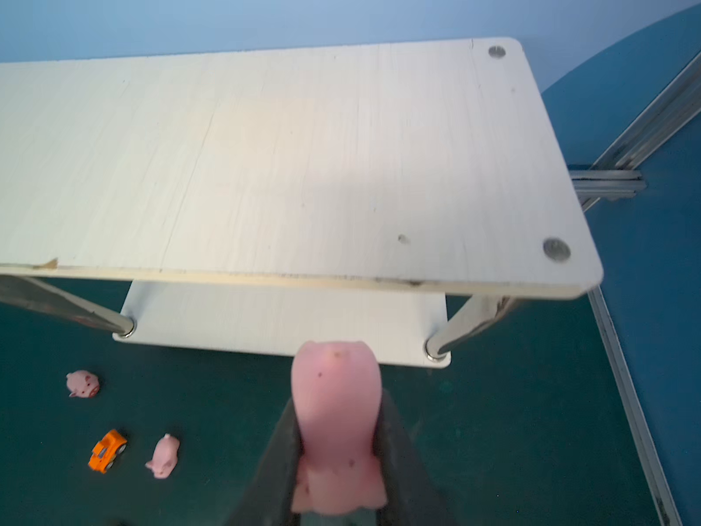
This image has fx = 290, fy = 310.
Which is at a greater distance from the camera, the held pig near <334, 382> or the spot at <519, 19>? spot at <519, 19>
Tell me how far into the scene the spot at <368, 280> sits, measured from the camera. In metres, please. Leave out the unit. 0.158
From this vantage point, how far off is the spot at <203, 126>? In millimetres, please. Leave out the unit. 209
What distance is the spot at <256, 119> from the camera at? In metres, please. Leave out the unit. 0.210
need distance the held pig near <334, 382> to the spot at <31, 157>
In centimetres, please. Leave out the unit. 28.7
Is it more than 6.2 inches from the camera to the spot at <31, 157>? Yes
